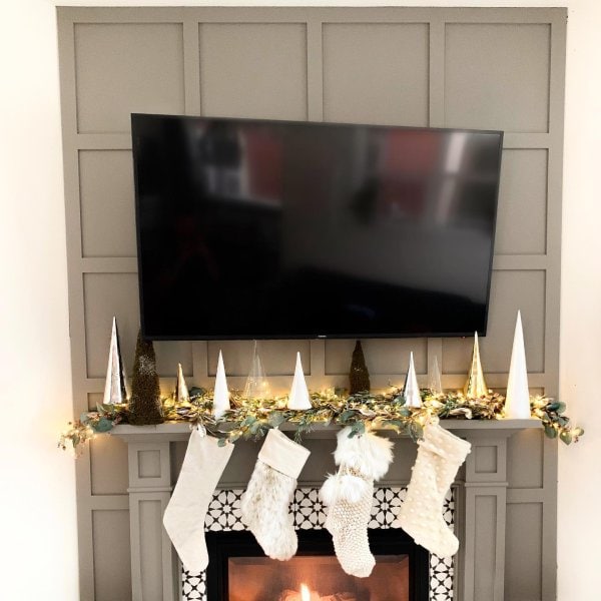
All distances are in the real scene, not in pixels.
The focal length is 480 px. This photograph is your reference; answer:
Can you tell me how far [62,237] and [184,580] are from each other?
1509 millimetres

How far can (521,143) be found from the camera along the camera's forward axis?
1.95m

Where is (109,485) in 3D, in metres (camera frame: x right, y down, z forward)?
(-0.80, 0.77, 1.99)

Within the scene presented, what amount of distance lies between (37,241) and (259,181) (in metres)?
0.92

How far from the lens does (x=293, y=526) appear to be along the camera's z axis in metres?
2.01

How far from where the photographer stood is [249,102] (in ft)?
6.31

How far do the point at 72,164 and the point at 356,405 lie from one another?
1467 mm

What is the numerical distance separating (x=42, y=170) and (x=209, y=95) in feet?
2.38

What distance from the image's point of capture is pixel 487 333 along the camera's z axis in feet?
6.59

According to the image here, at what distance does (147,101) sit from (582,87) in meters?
1.74

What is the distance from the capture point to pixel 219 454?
1879 mm

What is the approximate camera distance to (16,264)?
1856mm

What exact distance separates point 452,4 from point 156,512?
7.72ft

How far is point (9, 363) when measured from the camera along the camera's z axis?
184 cm

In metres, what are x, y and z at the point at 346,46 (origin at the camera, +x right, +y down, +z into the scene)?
(0.18, -1.02, 1.92)

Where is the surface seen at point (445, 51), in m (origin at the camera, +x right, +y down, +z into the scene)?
(0.58, -1.01, 1.93)

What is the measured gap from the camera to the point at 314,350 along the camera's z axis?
78.1 inches

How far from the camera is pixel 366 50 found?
192 cm
